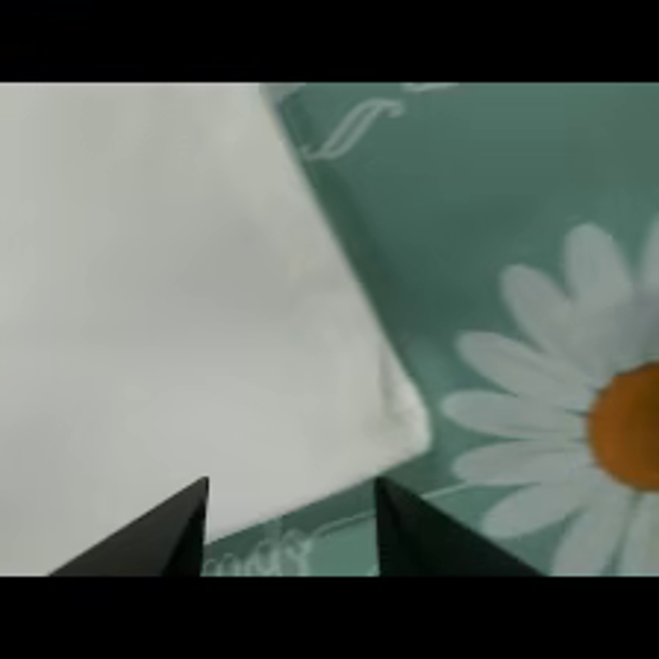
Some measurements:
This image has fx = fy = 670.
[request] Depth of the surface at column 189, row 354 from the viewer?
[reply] Depth: 263 mm.
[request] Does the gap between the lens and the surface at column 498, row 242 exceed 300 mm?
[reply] No
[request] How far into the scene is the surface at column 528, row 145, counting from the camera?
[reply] The surface at column 528, row 145 sits about 184 mm away.
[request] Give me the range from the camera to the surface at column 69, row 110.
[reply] I'd say 253 mm.
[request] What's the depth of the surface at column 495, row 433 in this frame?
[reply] Maybe 217 mm.
